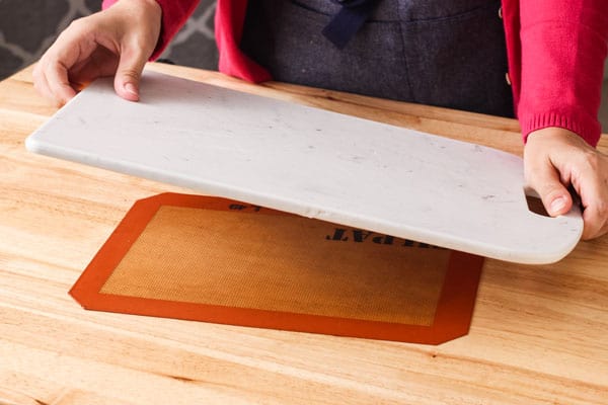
* **farthest of the point at 425,76 and the white marble cutting board:** the point at 425,76
* **viewer distance to the silicone baking mat:** 96.8 centimetres
* **dist the white marble cutting board near 310,165 to the silicone baking mat near 277,272:** 9.4 centimetres
* **the point at 425,76–the point at 10,152 distance:** 42.9 centimetres
* **lens-to-point at 10,152 distance:** 110.7 centimetres
